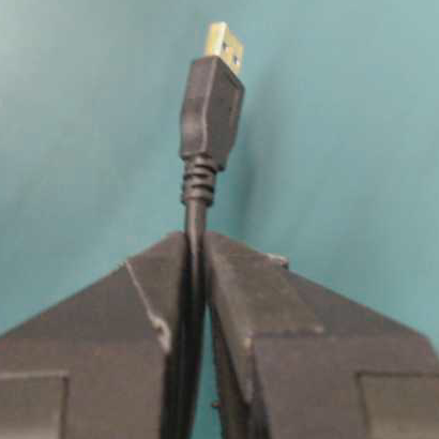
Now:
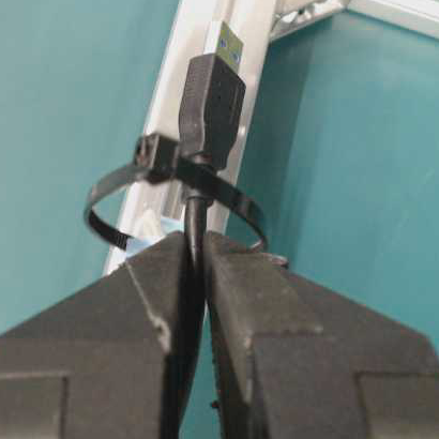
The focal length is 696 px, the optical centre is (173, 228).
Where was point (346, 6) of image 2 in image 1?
out of view
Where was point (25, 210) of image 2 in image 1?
hidden
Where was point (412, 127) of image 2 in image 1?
out of view
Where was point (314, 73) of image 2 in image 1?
out of view
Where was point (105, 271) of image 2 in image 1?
out of view
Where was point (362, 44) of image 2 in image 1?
out of view
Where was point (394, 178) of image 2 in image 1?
out of view
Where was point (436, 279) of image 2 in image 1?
out of view
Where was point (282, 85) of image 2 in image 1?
out of view
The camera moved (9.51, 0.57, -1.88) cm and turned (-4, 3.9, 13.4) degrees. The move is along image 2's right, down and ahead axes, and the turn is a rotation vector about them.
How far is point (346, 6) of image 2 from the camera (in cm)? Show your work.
In image 1: out of view, so can't triangulate
Estimated depth ≈ 25.3 cm
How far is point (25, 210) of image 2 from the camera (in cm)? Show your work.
In image 1: hidden, so can't triangulate
Estimated depth ≈ 21.7 cm
